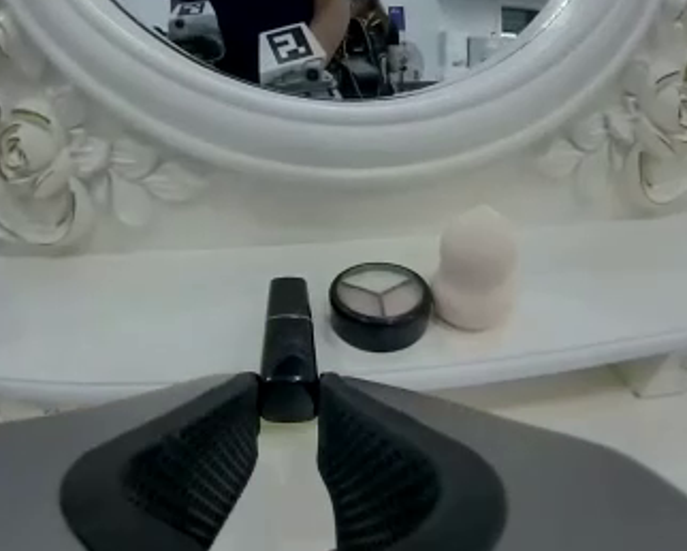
**Straight-line distance, the pale makeup sponge at <476, 270> to the lipstick tube at <286, 347>, in cm? Digits only.**
8.9

**Where along the depth axis is the lipstick tube at <286, 347>, counting from the camera, in cm? Digits only.**
12.0

**which is nearer, the spot at pixel <242, 308> or the spot at pixel <427, 212>**
spot at pixel <242, 308>

**Determine whether the spot at pixel <519, 103> or the pale makeup sponge at <476, 270> is closer to the camera.**
pale makeup sponge at <476, 270>

**Please estimate how far the raised shelf at <67, 317> lies from the round black compact at <380, 304>. Use cm. Digits only.**
19.5

**Distance of the raised shelf at <67, 317> from the lens, in cm? Digits only.**
16.6

**How far is the round black compact at <380, 304> from me, looking through this camera, in cm? Digits only.**
15.8

**I wonder if the spot at pixel <361, 310> is further away from the camera than the spot at pixel <519, 250>. Reply YES or NO.**
NO

